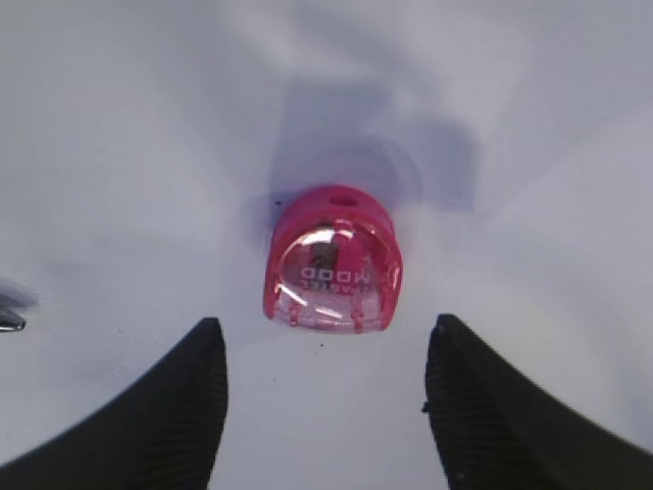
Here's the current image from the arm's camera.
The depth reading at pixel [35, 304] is 154 mm.
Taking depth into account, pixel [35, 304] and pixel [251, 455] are 91 mm apart.
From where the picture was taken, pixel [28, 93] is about 126 mm away.
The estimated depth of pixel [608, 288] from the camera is 155 mm.
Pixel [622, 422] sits 181 mm from the camera.
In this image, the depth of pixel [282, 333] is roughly 161 mm.
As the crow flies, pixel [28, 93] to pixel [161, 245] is 51 mm.
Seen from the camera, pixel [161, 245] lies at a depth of 146 mm.
